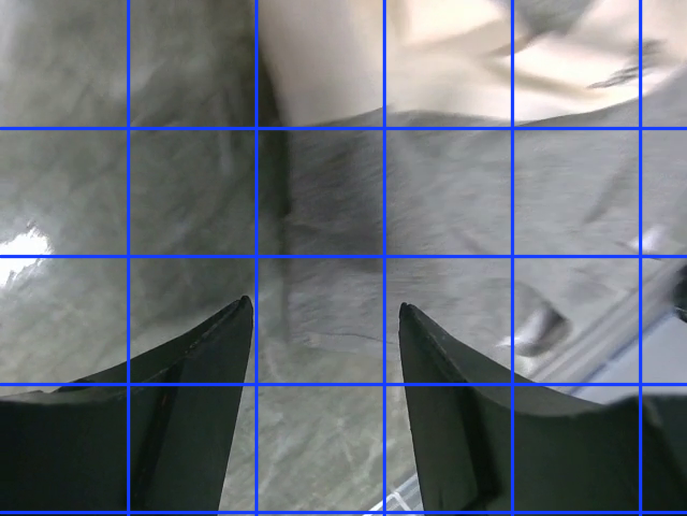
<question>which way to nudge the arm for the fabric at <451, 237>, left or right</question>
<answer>Right.</answer>
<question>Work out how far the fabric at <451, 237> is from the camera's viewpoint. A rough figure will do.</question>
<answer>20 cm.</answer>
